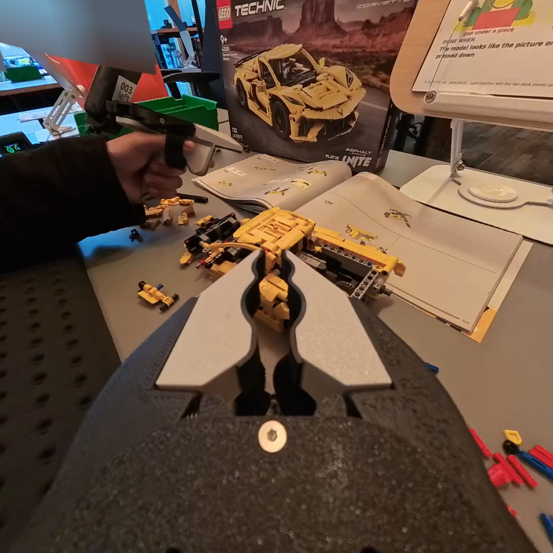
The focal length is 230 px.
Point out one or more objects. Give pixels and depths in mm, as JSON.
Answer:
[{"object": "printed sheet", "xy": [493, 54], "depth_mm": 248}, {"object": "lego box", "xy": [299, 90], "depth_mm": 435}, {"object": "white sticker", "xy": [125, 90], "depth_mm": 299}]

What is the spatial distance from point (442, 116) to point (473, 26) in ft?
0.27

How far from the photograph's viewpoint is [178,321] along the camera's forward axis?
0.08 metres

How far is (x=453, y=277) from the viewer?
0.26m

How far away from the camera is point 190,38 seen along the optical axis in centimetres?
262.2

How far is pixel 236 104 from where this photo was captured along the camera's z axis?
539 millimetres

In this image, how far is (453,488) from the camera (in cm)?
4.3

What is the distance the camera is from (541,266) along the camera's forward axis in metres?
0.26

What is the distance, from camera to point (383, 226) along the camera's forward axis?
0.32 meters

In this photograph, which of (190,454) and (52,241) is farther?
(52,241)

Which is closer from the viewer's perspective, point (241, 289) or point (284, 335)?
point (241, 289)

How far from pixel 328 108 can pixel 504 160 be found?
253.3cm

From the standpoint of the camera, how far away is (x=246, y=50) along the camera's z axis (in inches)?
18.02

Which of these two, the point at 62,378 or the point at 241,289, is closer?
the point at 241,289

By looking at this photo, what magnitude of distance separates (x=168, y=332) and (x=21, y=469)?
0.547 ft

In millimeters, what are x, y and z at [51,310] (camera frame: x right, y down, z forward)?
(-227, 34, 234)

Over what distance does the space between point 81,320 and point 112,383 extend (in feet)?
0.73

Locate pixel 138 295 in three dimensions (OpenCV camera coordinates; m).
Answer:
(-0.161, 0.023, 0.270)
